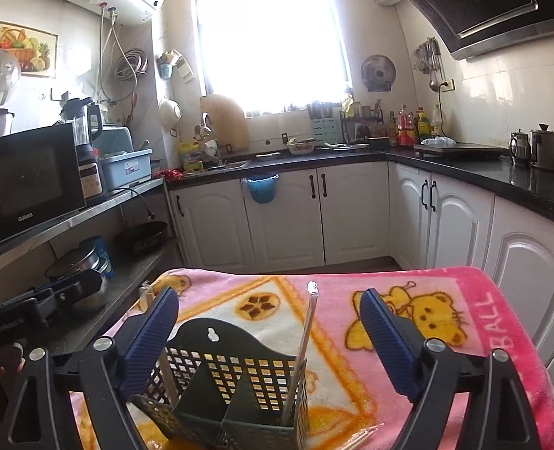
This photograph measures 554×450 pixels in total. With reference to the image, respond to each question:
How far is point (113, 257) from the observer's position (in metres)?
1.160

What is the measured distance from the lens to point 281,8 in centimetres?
157.9

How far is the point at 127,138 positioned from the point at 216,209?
68.7cm

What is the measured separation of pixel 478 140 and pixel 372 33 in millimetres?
1182

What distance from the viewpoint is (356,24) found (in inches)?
59.61

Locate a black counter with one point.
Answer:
(524, 183)

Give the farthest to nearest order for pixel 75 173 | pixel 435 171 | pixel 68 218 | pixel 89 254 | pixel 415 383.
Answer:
pixel 435 171, pixel 89 254, pixel 68 218, pixel 75 173, pixel 415 383

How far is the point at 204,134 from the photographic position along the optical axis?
1.503 metres

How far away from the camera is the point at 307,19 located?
63.05 inches

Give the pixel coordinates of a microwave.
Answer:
[19,183]

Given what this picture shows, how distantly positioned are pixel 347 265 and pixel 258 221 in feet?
1.994

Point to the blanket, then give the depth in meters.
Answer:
(461, 317), 0.343 meters

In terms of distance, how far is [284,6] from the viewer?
61.93 inches

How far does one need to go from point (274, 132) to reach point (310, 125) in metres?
0.275

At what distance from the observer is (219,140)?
71.16 inches

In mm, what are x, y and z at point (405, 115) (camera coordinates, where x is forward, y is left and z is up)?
(1414, -834, 703)

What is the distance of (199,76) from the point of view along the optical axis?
5.563 ft

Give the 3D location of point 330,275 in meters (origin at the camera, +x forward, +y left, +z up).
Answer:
(0.567, -0.122, -0.113)

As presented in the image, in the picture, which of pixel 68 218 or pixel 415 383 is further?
pixel 68 218

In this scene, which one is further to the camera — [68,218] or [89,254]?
[89,254]
